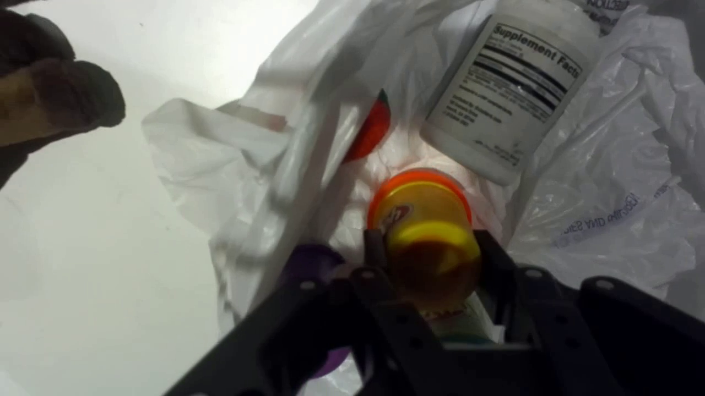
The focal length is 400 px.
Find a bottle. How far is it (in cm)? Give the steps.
Position in the image: (512, 90)
Edge pixels: (468, 53), (562, 112)
Apparent size = sqrt((562 - 468)^2 + (112 - 53)^2) = 111 px
Real size: about 4.2 cm
Depth = focal length * real size / apparent size = 400 * 4.2 / 111 = 15.1 cm
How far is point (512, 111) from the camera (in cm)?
15.1
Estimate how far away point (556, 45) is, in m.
0.145
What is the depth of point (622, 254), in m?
0.210
